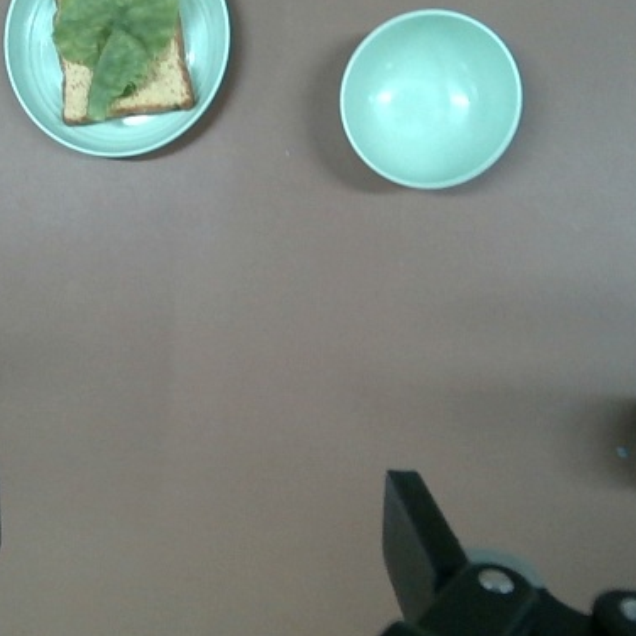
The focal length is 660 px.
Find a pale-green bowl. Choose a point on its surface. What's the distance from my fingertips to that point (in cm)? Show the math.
Where the fingertips would meet: pixel (192, 505), depth ≈ 16.4 cm
Pale-green bowl: pixel (433, 82), depth ≈ 53.7 cm
Forward = object depth − fingertip depth = 53.7 − 16.4 = 37.3 cm
Right of the fingertips ≈ 17.5 cm
Down from the fingertips ≈ -20.6 cm
Distance = √(forward² + right² + down²) = √(37.3² + 17.5² + (-20.6)²) = 46.1 cm
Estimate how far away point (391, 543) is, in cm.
14.4
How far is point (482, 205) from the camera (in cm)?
54.9
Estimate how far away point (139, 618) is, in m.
0.607
